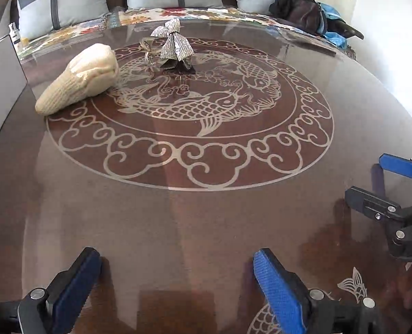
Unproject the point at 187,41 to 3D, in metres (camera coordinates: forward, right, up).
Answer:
(0.214, -0.017, 0.147)

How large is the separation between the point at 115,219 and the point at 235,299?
0.09 m

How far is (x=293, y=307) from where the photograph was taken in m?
0.06

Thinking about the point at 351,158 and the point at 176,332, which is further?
the point at 351,158

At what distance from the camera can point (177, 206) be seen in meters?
0.13

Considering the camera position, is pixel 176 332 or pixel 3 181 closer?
pixel 176 332

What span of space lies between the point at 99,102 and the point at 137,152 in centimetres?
9.1

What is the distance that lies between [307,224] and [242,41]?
1.230 feet

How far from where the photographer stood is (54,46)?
1.170ft

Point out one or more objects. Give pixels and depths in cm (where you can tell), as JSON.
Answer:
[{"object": "round glass table", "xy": [180, 222]}, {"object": "cream knitted pouch", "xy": [81, 78], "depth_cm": 17.0}, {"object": "small white bottle", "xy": [14, 33]}, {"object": "glittery silver bow clip", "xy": [172, 42], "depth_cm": 21.7}]

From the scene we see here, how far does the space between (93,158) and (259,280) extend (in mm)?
146

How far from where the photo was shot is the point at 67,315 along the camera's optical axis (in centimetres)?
5.4

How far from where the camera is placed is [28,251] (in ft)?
0.31

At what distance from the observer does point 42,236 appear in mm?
104

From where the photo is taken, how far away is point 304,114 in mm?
222

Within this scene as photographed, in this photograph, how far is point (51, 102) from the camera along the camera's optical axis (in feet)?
0.54

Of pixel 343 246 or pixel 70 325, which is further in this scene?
pixel 343 246

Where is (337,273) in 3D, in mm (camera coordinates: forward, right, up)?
(114, 96, -69)
